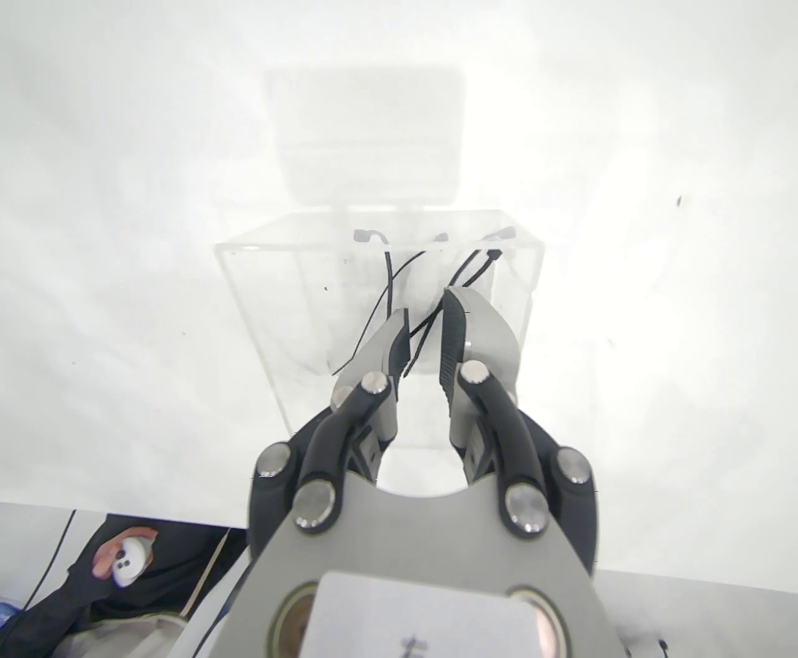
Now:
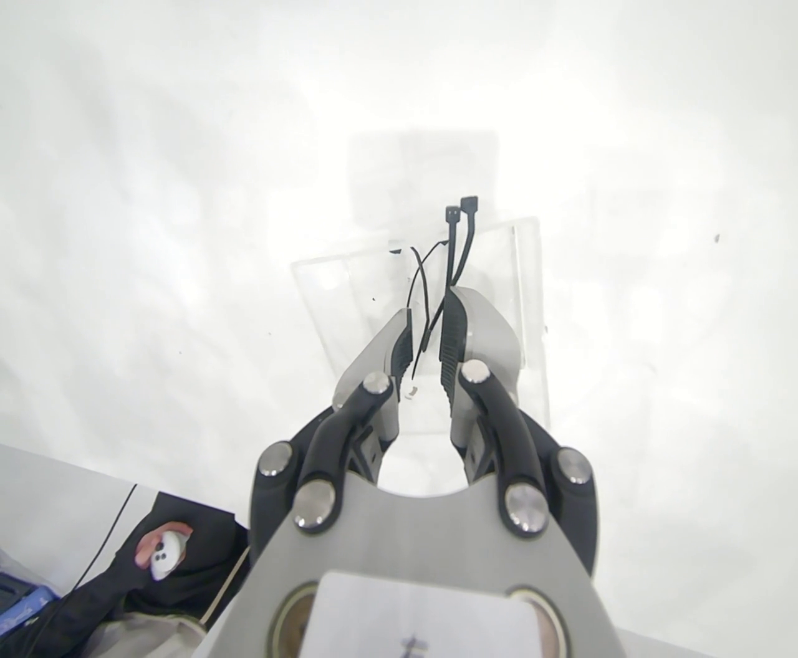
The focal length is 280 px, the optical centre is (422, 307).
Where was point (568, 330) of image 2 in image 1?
[532, 307]
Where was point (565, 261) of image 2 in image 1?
[526, 231]
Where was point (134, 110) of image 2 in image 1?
out of view
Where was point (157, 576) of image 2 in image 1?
[122, 583]
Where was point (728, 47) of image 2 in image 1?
out of view
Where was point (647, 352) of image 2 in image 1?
[609, 324]
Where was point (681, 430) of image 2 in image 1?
[636, 396]
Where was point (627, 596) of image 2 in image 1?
hidden
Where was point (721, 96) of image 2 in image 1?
[700, 26]
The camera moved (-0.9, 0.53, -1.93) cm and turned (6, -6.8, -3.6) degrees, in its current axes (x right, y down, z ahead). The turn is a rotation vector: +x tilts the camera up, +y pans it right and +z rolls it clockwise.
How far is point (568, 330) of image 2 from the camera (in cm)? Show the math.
Same point in image 1: (532, 307)
Lens distortion: small
Without the rotation = (532, 307) rotated by (-6, 6.8, 3.6) degrees = (572, 346)
Shift in y = 346 - 330 = 16 px
Pixels from centre = 346 - 307 = 39 px
Depth = (focal length · move down - pixels from centre · move ahead) / shift = (280 · 0.53 - 39 · (-1.93)) / 16 = (148.4 - (-75.27)) / 16 = 223.67 / 16 = 14.0 cm
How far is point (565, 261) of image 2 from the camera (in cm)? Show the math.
Same point in image 1: (526, 231)
Lens distortion: small
Without the rotation = (526, 231) rotated by (-6, 6.8, 3.6) degrees = (567, 266)
Shift in y = 266 - 261 = 5 px, too small to triangulate
Depth ≈ 13.0 cm
